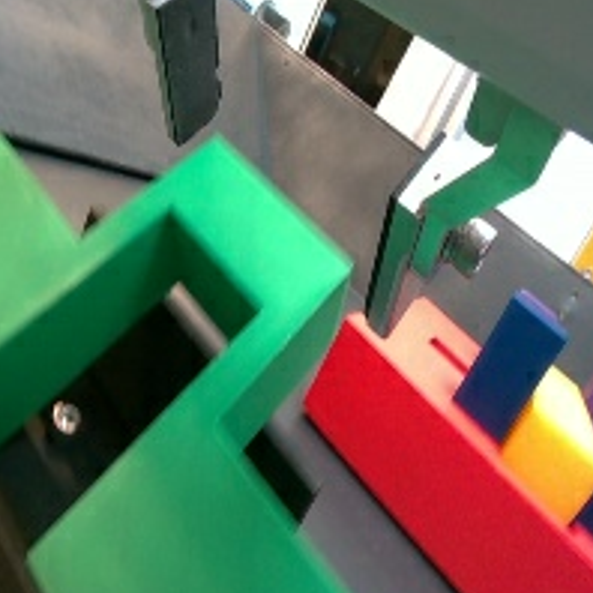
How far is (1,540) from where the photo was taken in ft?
0.275

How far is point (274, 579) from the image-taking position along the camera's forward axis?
0.319 ft

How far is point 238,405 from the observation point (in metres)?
0.121

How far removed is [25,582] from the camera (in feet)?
0.267

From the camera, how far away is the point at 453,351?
370 mm

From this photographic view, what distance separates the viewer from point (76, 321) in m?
0.134

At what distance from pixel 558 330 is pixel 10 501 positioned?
0.252 metres

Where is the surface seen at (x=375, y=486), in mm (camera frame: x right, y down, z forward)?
(43, 78, 260)

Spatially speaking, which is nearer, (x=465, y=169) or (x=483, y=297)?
(x=465, y=169)

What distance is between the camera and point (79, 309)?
13.3 centimetres

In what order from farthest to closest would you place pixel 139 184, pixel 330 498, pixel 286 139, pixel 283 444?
pixel 286 139
pixel 139 184
pixel 330 498
pixel 283 444

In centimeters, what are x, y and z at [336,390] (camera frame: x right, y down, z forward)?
(2.3, 4.0, 26.9)

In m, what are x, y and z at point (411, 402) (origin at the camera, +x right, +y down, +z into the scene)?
(0.060, 0.042, 0.251)

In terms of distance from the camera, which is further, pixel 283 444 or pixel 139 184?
pixel 139 184

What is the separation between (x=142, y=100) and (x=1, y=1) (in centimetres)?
12.9

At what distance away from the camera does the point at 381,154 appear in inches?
22.87

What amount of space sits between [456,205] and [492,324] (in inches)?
17.95

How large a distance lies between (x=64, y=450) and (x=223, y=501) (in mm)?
73

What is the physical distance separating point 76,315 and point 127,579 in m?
0.064

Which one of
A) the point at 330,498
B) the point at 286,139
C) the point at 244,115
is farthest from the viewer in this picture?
the point at 286,139

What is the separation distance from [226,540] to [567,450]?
199 millimetres

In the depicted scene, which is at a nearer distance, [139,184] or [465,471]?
[465,471]

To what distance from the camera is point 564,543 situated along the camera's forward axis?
0.732ft
